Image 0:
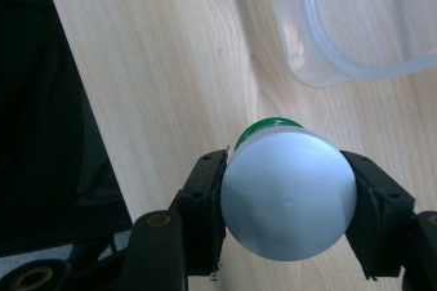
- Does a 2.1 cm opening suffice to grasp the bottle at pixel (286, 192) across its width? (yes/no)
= No.
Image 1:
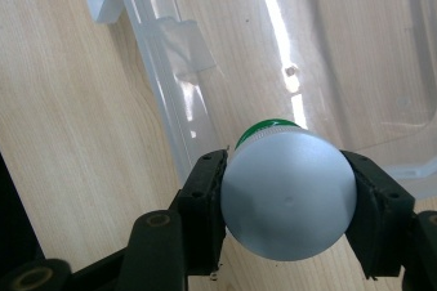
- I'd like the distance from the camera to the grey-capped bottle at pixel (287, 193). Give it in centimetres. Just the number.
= 8.1
